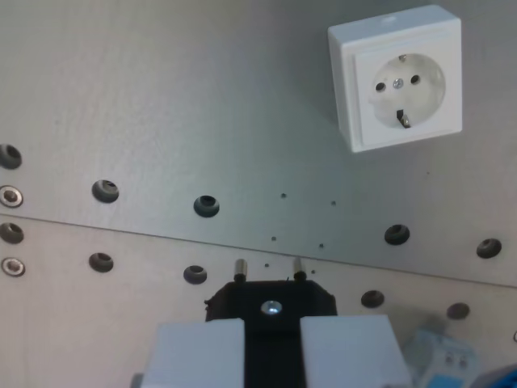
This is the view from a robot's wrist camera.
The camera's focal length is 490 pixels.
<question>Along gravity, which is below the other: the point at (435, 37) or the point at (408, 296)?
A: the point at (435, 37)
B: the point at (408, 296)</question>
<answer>B</answer>
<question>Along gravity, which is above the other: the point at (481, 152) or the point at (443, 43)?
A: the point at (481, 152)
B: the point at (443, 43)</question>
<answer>B</answer>
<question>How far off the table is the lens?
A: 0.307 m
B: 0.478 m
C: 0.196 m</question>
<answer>A</answer>
